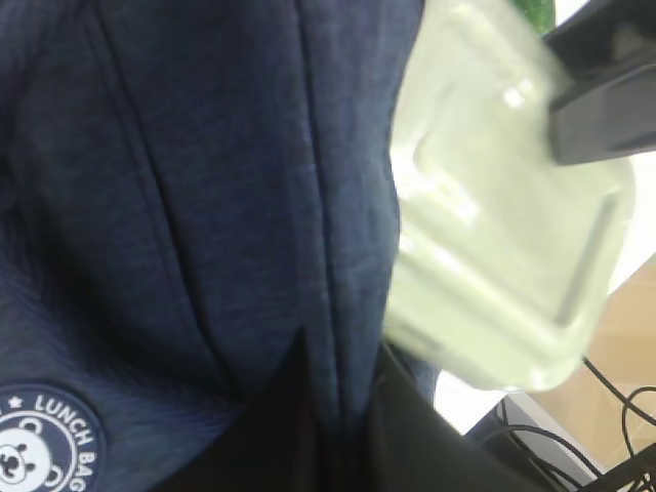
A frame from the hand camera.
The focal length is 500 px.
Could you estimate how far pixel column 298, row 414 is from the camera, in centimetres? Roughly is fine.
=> Approximately 8 cm.
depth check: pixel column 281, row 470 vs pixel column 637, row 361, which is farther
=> Pixel column 637, row 361.
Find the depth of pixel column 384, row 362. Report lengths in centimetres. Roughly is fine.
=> Approximately 10 cm.
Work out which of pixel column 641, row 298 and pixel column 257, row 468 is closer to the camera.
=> Pixel column 257, row 468.
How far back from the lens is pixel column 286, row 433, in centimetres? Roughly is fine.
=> Approximately 7 cm.
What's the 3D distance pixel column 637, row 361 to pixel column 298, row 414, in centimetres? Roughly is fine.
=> Approximately 166 cm.
